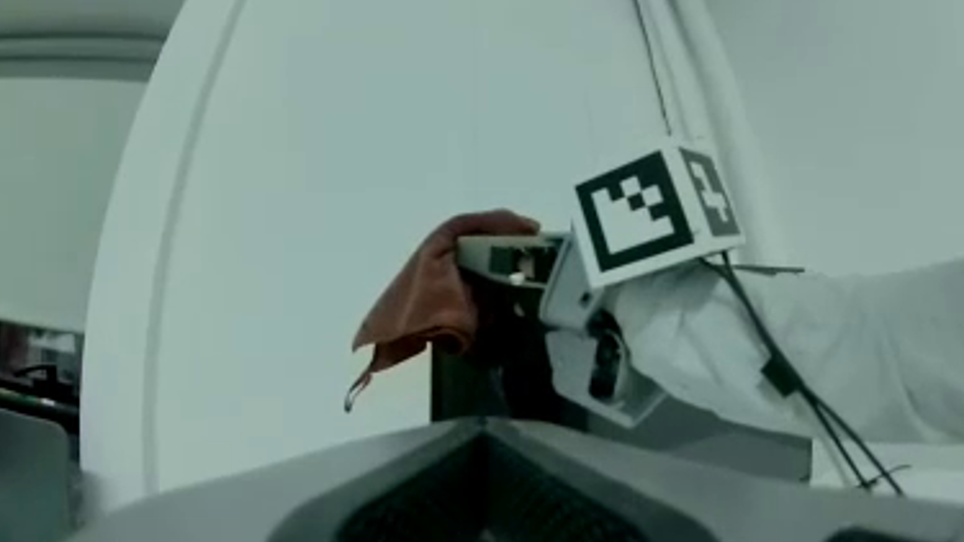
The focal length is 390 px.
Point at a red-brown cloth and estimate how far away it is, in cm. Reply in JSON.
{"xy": [428, 306], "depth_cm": 29.5}
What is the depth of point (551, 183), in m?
0.733
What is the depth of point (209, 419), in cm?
42.2
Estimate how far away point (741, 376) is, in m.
0.162
